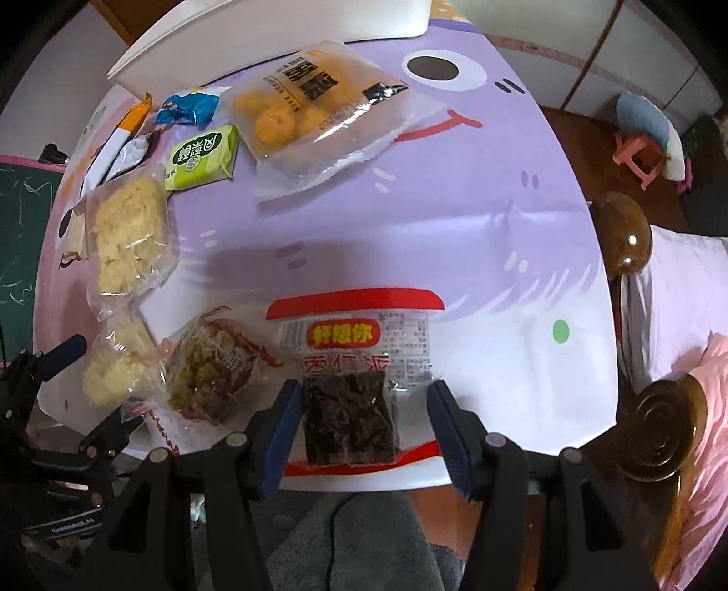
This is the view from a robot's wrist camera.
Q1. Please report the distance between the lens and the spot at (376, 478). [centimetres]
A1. 12.3 cm.

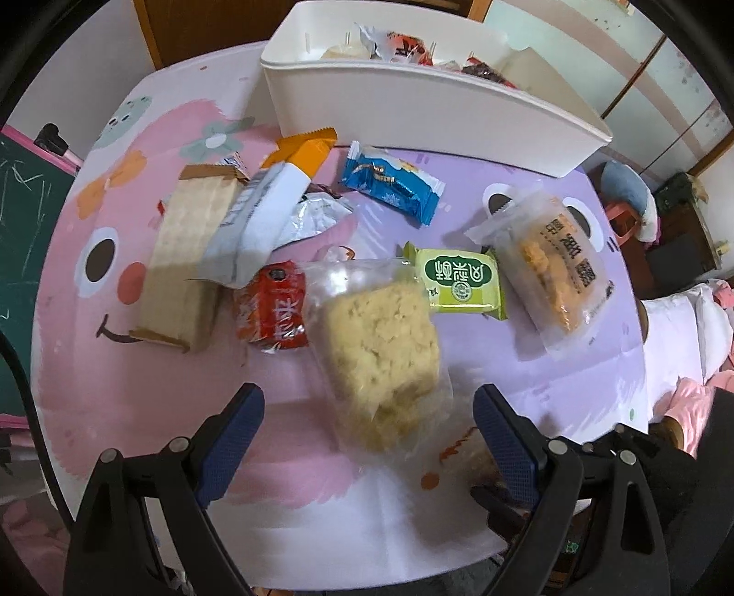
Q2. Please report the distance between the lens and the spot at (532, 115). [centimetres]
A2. 15.2 cm.

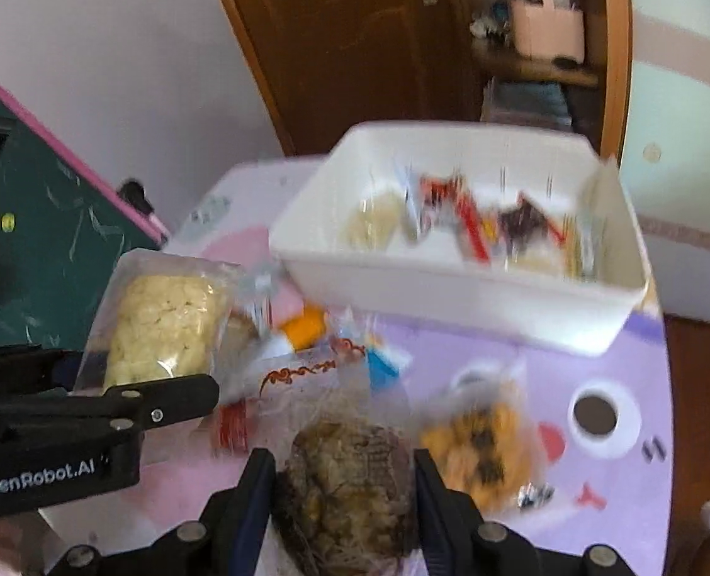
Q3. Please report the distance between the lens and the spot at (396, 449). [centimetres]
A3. 10.4 cm.

